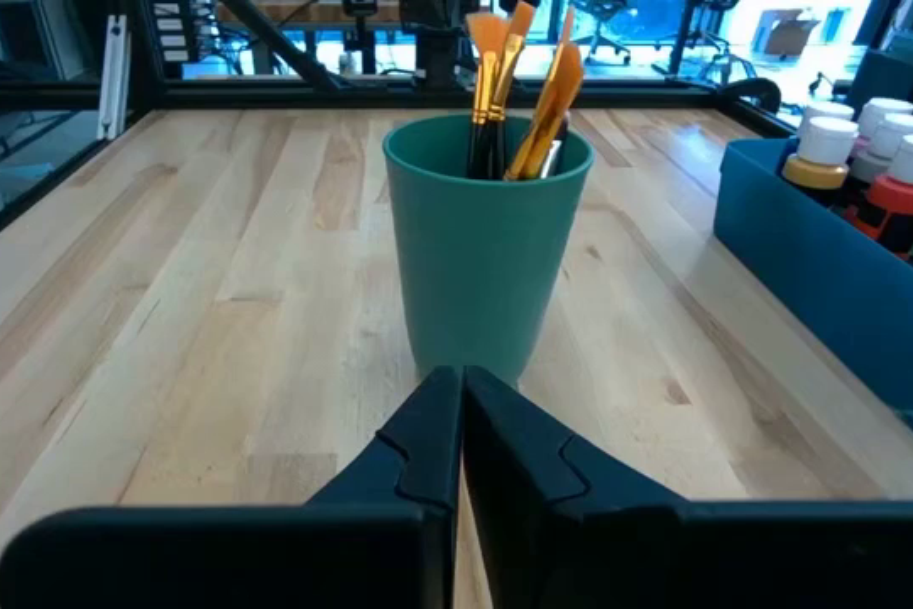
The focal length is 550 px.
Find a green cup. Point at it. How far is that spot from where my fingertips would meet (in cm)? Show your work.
Where the fingertips would meet: pixel (471, 394), depth ≈ 10.9 cm
Green cup: pixel (482, 229), depth ≈ 20.4 cm
Forward = object depth - fingertip depth = 20.4 - 10.9 = 9.5 cm
Right of the fingertips ≈ 1.3 cm
Down from the fingertips ≈ -4.5 cm
Distance = sqrt(forward^2 + right^2 + down^2) = sqrt(9.5^2 + 1.3^2 + (-4.5)^2) = 10.6 cm
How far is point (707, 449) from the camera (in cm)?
25.1
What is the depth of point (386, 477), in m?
0.06
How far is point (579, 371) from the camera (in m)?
0.29
